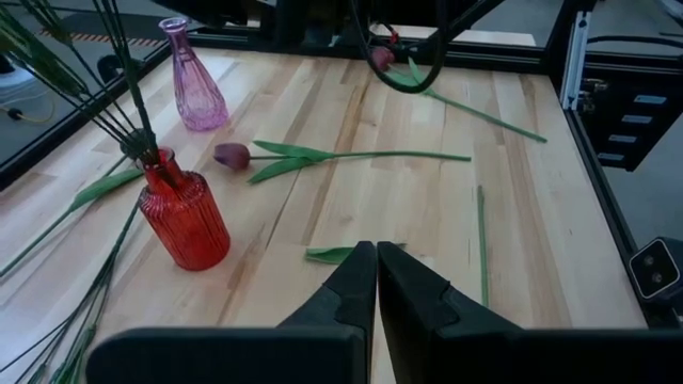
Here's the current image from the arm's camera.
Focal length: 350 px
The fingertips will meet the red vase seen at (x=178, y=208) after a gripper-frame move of 152 mm left, 55 mm down and 174 mm forward.
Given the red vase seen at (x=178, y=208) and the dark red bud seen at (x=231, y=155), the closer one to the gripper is the red vase.
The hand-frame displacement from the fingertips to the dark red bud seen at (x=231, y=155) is 155 mm left, 46 mm down and 329 mm forward.
